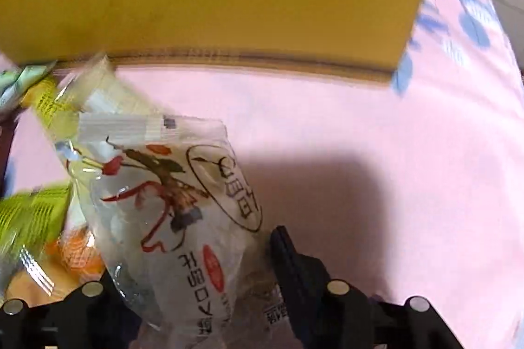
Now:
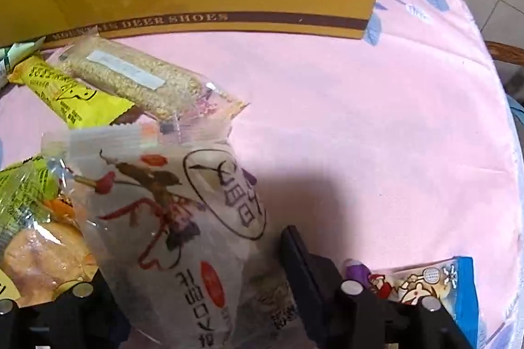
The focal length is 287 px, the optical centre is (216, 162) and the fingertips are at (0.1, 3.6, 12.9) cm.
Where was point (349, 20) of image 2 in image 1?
[375, 66]
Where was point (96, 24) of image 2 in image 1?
[109, 51]
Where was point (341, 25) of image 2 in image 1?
[366, 69]
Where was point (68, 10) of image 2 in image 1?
[82, 32]
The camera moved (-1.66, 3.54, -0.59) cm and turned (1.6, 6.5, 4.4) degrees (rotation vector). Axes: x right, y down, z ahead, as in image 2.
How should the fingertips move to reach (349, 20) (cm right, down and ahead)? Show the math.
Match in image 1: (375, 66)
Lens distortion: too large to triangulate
Estimated depth ≈ 14.9 cm
Right of the camera ≈ 8.3 cm
Down from the camera ≈ -8.9 cm
From the fingertips = (right, down, depth) − fingertips = (8.3, -8.9, 14.9) − (0.1, 3.6, 12.9) = (8.2, -12.5, 2.0) cm
Between the fingers? no
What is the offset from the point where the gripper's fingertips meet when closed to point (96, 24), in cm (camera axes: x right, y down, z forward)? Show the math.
Match in image 1: (109, 51)
Lens distortion: too large to triangulate
Estimated depth ≈ 17.7 cm
Right of the camera ≈ -8.7 cm
Down from the camera ≈ -10.0 cm
From the fingertips = (right, down, depth) − fingertips = (-8.7, -10.0, 17.7) − (0.1, 3.6, 12.9) = (-8.8, -13.6, 4.8) cm
Between the fingers? no
